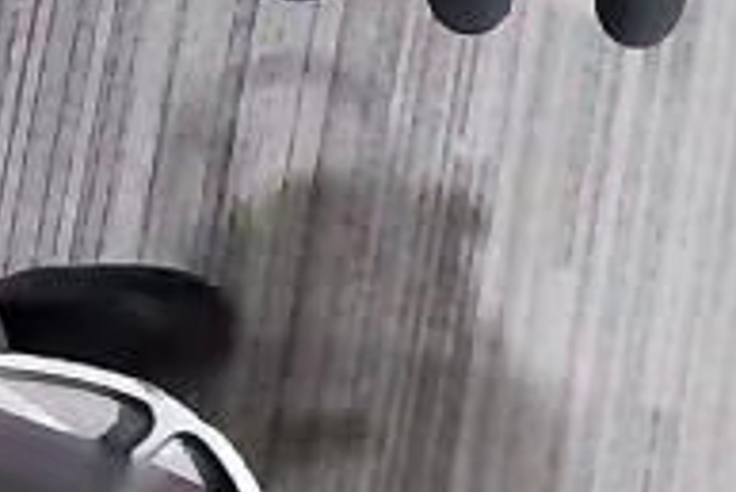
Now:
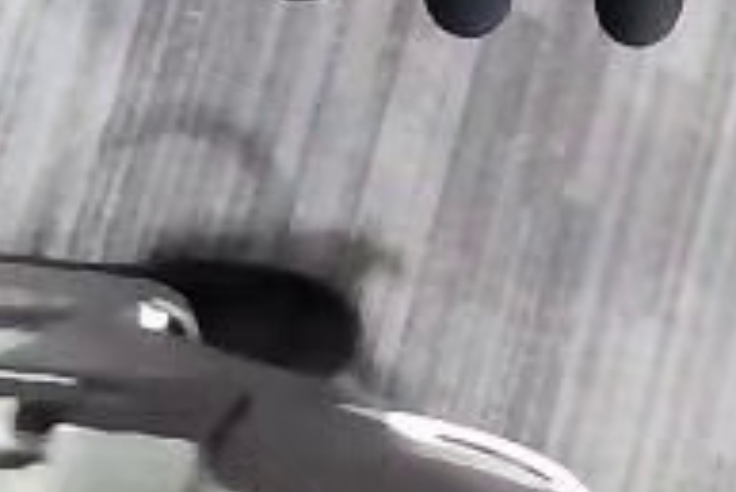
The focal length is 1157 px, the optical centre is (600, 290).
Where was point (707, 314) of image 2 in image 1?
[628, 260]
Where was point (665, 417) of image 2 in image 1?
[593, 375]
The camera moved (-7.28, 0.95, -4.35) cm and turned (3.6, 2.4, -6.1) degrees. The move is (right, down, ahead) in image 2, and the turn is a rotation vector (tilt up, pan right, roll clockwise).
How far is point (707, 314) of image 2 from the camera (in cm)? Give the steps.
Match in image 1: (628, 260)
Lens distortion: small
Without the rotation = (628, 260) rotated by (-3.6, -2.4, 6.1) degrees = (579, 333)
Shift in x = 579 − 707 = -128 px
Pixels from centre = 579 − 600 = -21 px
Depth = (focal length × move right − pixels from centre × move ahead) / shift = (1157 × (-7.28) − (-21) × (-4.35)) / (-128) = (-8422.96 − 91.35) / (-128) = -8514.31 / (-128) = 66.5 cm
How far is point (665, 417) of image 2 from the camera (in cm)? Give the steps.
Match in image 1: (593, 375)
Lens distortion: small
Without the rotation = (593, 375) rotated by (-3.6, -2.4, 6.1) degrees = (531, 445)
Shift in x = 531 − 665 = -134 px
Pixels from centre = 531 − 600 = -69 px
Depth = (focal length × move right − pixels from centre × move ahead) / shift = (1157 × (-7.28) − (-69) × (-4.35)) / (-134) = (-8422.96 − 300.15) / (-134) = -8723.11 / (-134) = 65.1 cm
